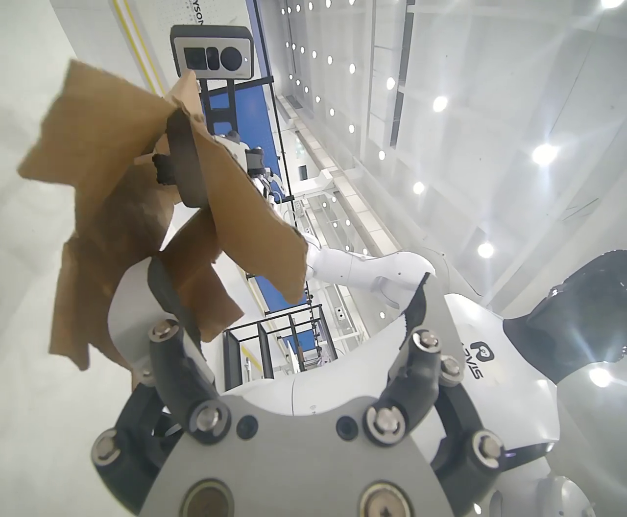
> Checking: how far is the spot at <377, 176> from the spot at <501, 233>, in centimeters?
Roughly 308.7 centimeters in a straight line.
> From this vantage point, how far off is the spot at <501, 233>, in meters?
It's 3.707 meters away.
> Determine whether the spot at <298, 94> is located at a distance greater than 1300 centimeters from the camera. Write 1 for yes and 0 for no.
0
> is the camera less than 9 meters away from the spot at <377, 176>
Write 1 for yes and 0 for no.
1
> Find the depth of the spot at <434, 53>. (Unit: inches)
Maybe 143.6 inches.
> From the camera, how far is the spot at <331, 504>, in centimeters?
Somewhere near 4.4 centimeters.
